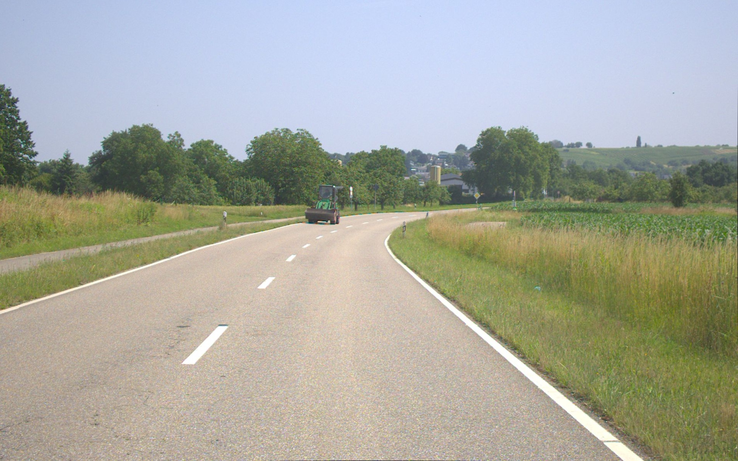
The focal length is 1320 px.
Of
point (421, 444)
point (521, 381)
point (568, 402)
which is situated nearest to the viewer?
point (421, 444)

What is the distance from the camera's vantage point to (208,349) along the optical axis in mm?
13893

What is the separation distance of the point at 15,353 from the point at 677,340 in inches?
270

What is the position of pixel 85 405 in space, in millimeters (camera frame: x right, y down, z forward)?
(-2134, 1355, 9989)

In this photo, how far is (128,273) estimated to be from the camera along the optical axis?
2779 centimetres

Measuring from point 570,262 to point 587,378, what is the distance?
12.5 m

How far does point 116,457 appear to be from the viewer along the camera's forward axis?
7922 millimetres

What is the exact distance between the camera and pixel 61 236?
47.5 metres

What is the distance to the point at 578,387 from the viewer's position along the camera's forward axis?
1108cm

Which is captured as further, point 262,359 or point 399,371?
point 262,359

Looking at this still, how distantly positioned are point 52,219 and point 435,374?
3670 centimetres

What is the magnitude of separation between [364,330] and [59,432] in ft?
25.7

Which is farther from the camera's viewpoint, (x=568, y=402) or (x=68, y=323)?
(x=68, y=323)

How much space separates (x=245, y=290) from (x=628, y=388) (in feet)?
45.4

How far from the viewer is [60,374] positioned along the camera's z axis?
1162 centimetres

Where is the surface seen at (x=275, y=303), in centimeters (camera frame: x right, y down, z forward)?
(-142, 120, 2050)

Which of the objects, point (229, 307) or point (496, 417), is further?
point (229, 307)

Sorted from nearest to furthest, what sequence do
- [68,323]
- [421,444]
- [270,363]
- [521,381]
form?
1. [421,444]
2. [521,381]
3. [270,363]
4. [68,323]

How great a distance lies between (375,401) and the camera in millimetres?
10338

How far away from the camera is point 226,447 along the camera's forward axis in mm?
8274

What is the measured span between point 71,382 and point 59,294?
10.5 meters

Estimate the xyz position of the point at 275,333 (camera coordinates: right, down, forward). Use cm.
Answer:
(-110, 128, 1577)

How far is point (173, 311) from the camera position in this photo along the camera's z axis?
1841 cm
